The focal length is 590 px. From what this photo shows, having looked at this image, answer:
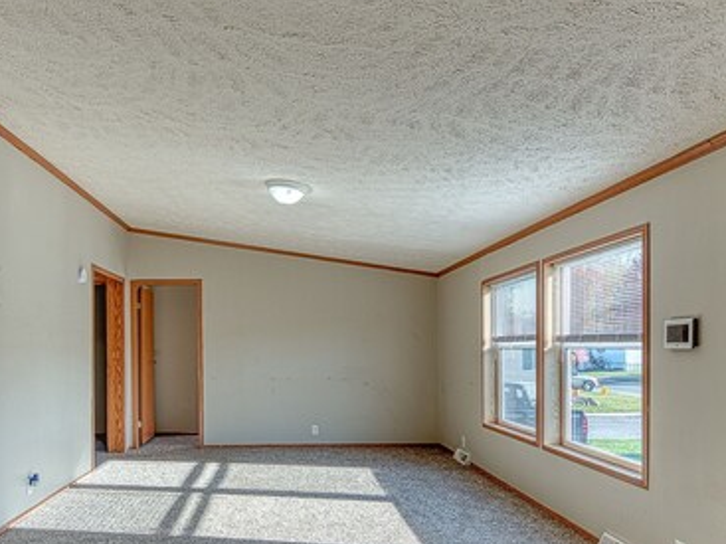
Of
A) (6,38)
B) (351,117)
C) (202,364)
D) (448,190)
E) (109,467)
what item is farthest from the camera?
(202,364)

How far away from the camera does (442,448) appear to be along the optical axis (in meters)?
6.71

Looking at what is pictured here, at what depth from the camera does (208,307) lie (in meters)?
6.53

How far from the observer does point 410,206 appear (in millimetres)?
4367

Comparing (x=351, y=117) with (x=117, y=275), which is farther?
(x=117, y=275)

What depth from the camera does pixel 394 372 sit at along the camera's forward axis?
6886 mm

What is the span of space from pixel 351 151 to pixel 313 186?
80cm

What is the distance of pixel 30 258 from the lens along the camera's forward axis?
3.77 meters

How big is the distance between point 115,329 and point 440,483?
12.1ft

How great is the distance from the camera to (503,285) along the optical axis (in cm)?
542

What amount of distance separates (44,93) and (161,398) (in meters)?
5.31

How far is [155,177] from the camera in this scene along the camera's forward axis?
13.9 feet

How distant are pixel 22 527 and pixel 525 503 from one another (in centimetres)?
353

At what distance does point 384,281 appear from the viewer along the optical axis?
6.99m

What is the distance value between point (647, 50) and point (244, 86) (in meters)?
1.52

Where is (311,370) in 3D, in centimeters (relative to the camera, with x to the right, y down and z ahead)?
(-61, 116, 669)

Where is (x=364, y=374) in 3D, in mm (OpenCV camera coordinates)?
(-4, 1215, 6802)

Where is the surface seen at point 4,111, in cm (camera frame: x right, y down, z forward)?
(-204, -91, 319)

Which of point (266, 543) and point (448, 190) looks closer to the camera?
point (266, 543)

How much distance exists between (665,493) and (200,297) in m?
4.91

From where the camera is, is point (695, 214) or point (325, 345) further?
point (325, 345)

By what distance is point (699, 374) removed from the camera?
9.45 feet

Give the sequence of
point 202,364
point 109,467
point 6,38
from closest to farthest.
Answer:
point 6,38
point 109,467
point 202,364
